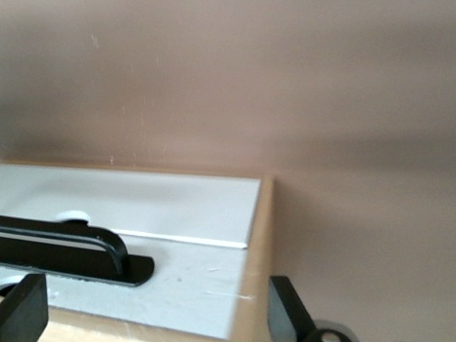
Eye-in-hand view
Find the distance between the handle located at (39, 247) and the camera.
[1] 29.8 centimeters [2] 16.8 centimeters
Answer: 1
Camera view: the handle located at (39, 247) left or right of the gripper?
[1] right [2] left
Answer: 2
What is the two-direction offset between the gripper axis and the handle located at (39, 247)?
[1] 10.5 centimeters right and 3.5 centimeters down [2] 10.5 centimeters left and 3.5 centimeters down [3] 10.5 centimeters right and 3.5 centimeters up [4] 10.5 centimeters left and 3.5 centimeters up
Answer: 2
